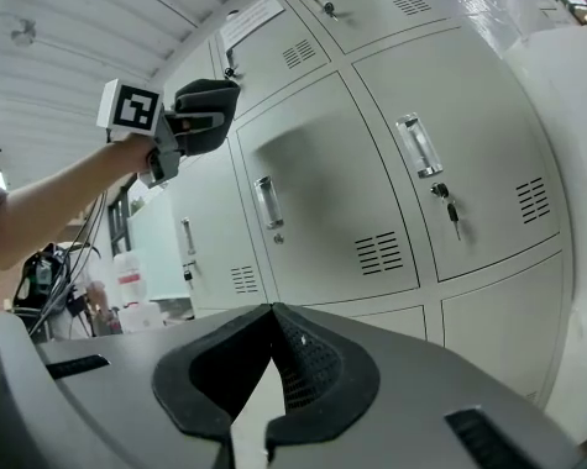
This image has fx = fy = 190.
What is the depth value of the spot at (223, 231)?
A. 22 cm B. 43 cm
B

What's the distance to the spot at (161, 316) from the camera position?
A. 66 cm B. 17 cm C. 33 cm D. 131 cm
D

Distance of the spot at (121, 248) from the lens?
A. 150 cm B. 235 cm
B

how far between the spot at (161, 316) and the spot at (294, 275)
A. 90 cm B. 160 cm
B

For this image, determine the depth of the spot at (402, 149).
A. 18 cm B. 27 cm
B

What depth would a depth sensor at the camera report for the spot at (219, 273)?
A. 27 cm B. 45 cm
B

